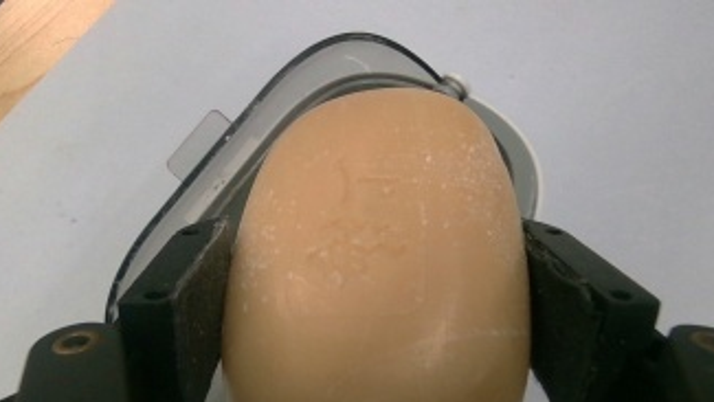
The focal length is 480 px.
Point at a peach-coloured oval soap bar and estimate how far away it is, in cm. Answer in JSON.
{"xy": [376, 319], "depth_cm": 7.3}
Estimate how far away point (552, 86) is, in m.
0.19
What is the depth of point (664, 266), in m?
0.18
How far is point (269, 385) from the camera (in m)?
0.07
